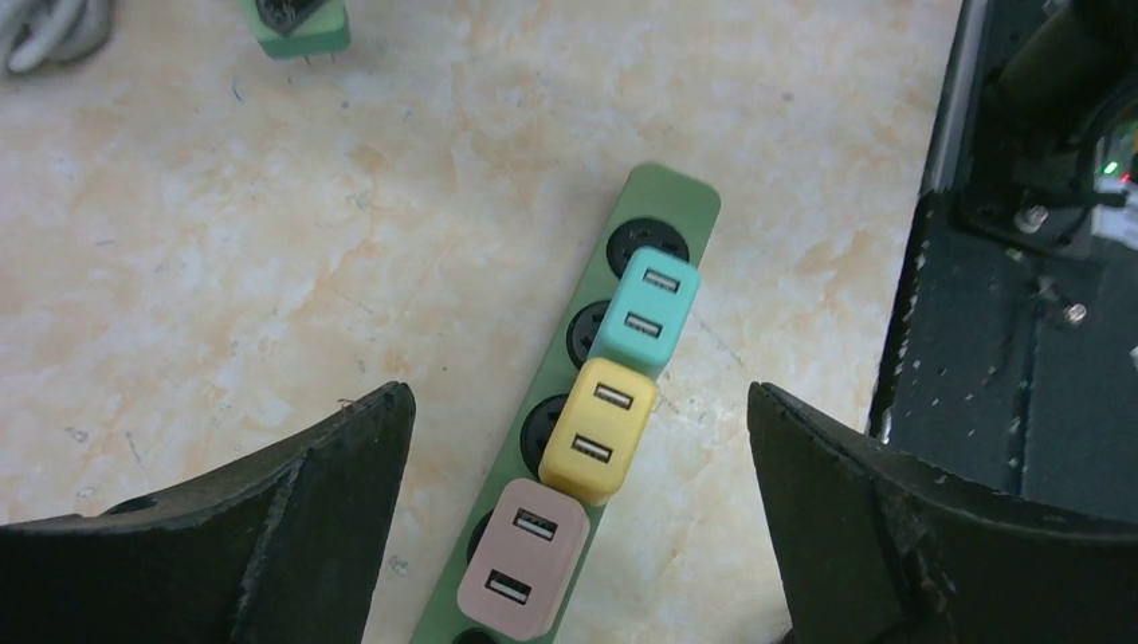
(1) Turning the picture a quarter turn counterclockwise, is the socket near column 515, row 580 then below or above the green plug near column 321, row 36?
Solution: Above.
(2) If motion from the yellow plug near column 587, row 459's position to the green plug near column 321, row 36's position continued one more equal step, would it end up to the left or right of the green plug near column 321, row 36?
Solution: Left.
